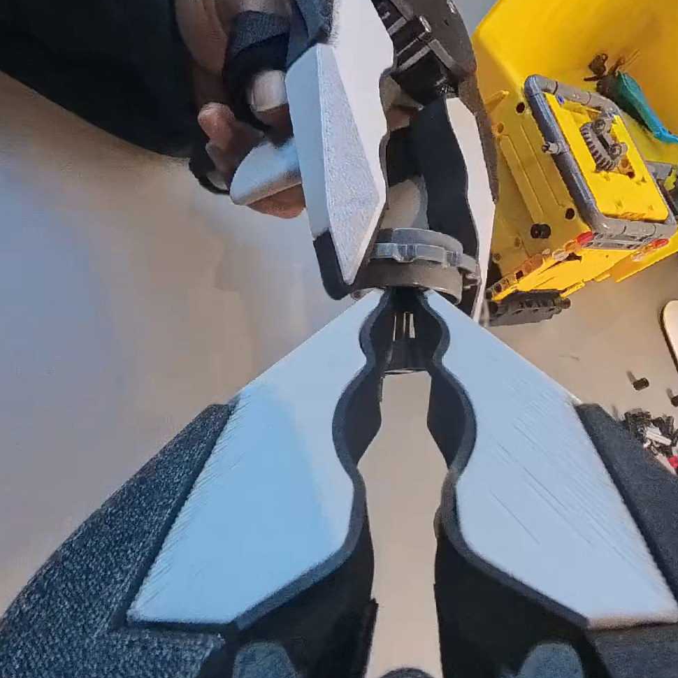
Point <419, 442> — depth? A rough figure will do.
0.30 m.
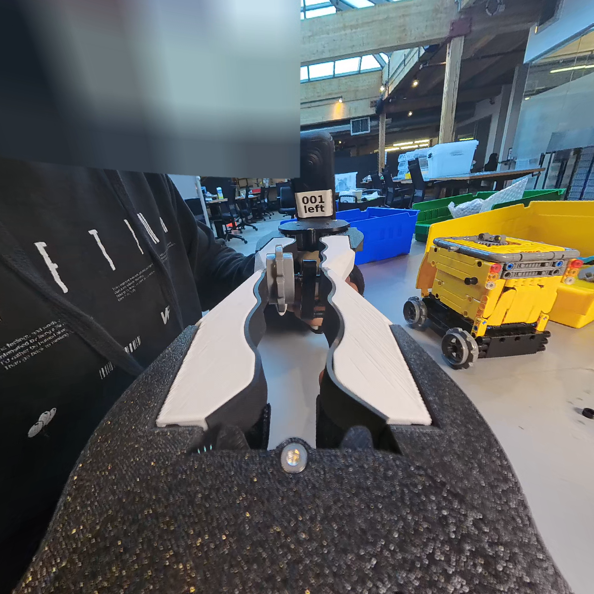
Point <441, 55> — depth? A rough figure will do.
4.76 m.
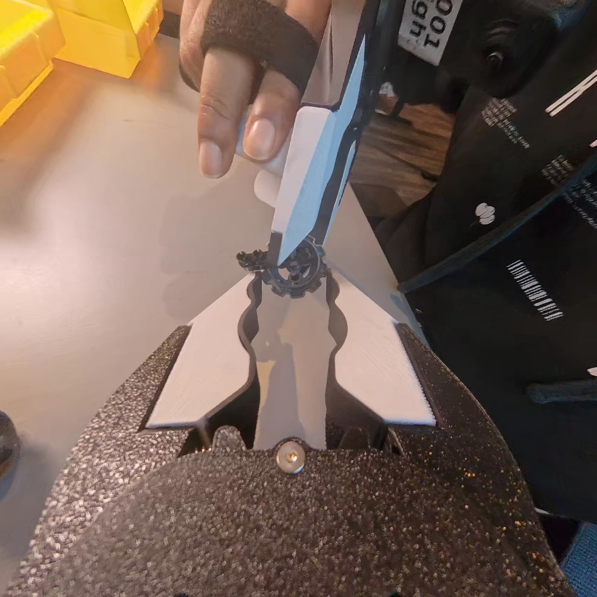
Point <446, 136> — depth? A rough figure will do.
2.98 m.
